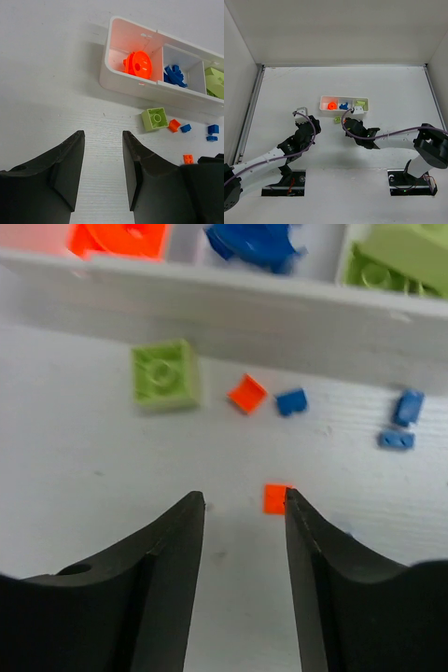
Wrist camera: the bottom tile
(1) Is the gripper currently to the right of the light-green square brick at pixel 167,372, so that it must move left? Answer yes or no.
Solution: yes
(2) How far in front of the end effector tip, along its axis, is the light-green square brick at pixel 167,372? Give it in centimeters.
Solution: 7.7 centimeters
